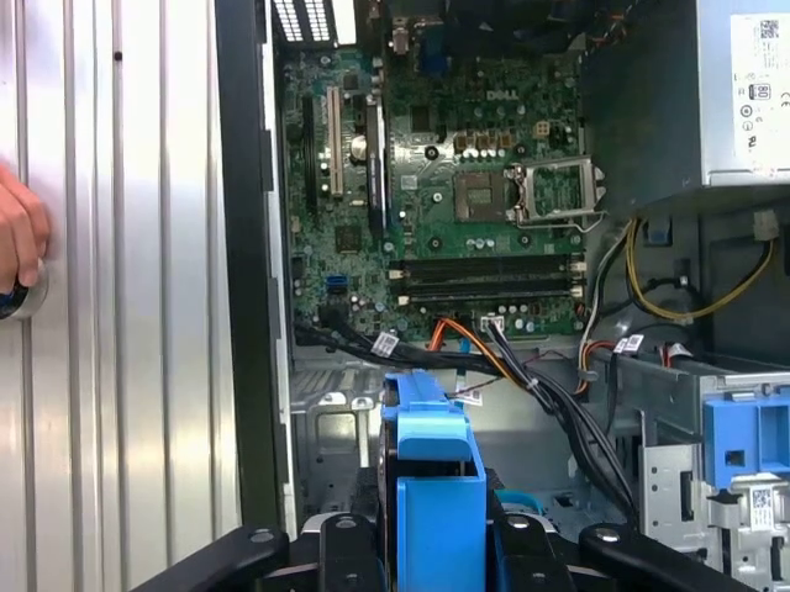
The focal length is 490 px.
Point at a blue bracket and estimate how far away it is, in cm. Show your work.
Pixel: (440, 511)
Edge pixels: (396, 486), (486, 478)
Apparent span = sqrt((486 - 396)**2 + (486 - 478)**2) = 90 px
Real span ~ 2.2 cm
Distance from the camera = focal length * real span / apparent span = 490 * 2.2 / 90 = 12.0 cm
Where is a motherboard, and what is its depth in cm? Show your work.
Pixel: (412, 237)
Edge pixels: (432, 74), (435, 323)
Apparent span = sqrt((435 - 432)**2 + (323 - 74)**2) = 249 px
Real span ~ 21.1 cm
Distance from the camera = focal length * real span / apparent span = 490 * 21.1 / 249 = 41.5 cm
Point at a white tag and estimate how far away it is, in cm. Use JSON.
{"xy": [385, 344], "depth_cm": 33.8}
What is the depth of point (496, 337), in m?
0.373
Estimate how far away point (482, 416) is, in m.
0.434
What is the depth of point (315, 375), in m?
0.373
